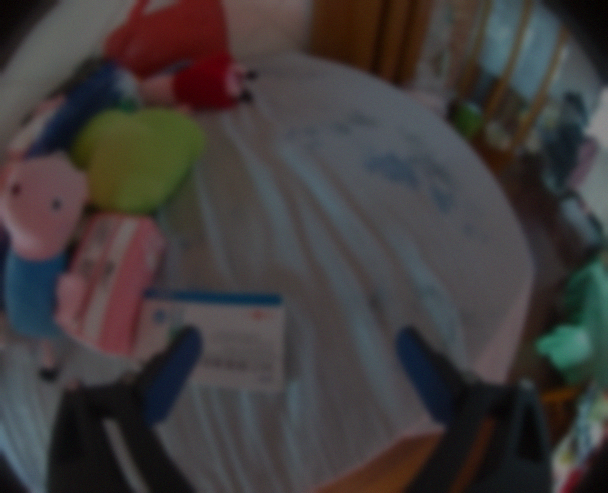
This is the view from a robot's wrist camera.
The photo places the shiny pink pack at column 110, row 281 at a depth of 5.4in.
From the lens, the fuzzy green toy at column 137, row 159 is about 6.3in away.
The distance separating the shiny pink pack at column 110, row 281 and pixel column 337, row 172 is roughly 10.0in.
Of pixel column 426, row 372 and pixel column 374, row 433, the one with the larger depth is pixel column 374, row 433.
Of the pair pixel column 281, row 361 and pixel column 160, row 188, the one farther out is pixel column 160, row 188.
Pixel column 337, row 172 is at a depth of 10.2in.
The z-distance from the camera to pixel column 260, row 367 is 5.8in.
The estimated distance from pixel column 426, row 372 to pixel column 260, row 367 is 4.4in.
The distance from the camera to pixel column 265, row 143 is 11.1in.
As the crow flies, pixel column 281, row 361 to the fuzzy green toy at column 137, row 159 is 8.2in.
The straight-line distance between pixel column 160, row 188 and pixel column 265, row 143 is 6.0in.
